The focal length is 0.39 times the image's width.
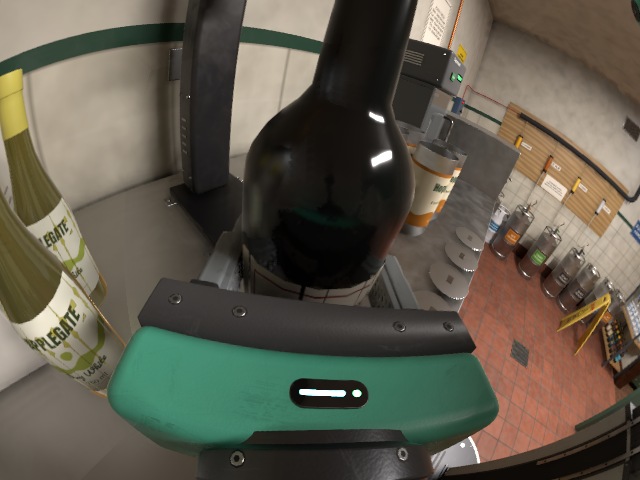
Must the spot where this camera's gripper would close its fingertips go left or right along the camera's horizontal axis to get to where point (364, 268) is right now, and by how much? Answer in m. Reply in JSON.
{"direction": "right", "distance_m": 0.025}

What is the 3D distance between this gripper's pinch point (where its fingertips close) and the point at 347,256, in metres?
0.08

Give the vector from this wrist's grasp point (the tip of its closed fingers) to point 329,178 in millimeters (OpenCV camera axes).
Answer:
(10, -14, -93)

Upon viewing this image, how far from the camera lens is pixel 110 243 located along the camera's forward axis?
311 mm

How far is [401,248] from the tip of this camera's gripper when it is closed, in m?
0.33

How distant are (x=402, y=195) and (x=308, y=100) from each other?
46 mm

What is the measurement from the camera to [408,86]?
586 millimetres

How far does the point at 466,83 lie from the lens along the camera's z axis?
1.78 m

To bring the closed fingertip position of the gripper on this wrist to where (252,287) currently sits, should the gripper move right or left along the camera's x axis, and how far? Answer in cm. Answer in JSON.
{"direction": "left", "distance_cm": 2.5}

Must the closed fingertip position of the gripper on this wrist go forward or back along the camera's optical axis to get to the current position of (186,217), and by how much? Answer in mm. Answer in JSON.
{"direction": "forward", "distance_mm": 234}

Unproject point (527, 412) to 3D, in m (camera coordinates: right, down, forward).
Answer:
(1.351, 1.123, 0.943)

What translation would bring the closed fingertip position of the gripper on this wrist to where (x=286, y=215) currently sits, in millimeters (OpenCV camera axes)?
(-3, -4, -86)

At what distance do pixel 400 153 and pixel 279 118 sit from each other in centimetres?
4.4

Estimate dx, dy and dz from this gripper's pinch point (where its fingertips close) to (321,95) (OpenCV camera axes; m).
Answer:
(0.008, -0.043, -0.092)

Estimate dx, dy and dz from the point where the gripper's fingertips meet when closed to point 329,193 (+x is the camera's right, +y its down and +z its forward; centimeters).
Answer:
(1.0, -0.9, -9.2)

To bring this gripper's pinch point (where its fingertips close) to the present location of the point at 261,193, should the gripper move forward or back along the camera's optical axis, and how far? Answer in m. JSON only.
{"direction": "back", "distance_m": 0.083}

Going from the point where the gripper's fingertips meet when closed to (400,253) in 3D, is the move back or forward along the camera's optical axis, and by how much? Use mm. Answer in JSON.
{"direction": "forward", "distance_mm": 278}

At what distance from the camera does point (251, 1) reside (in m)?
0.36

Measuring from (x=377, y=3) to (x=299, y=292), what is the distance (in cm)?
10.8

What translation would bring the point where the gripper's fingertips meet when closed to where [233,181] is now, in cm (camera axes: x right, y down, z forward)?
(-17.2, -11.7, 32.4)
